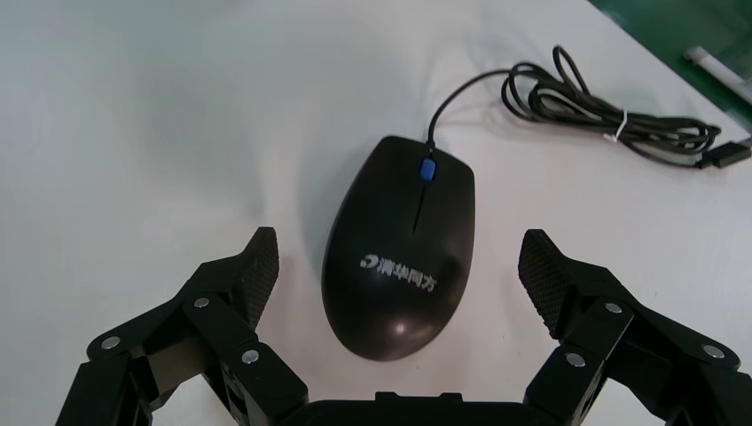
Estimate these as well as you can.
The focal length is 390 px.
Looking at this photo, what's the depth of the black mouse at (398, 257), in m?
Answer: 0.164
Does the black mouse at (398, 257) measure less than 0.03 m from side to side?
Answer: no
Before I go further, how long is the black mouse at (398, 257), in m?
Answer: 0.106
